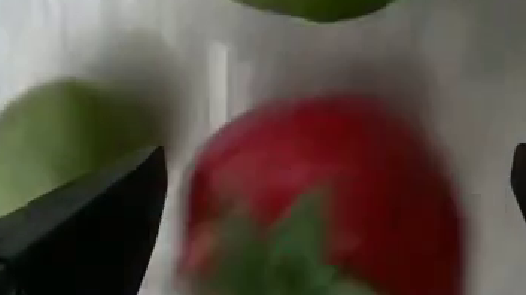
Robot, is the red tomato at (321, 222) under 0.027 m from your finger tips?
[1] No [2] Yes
2
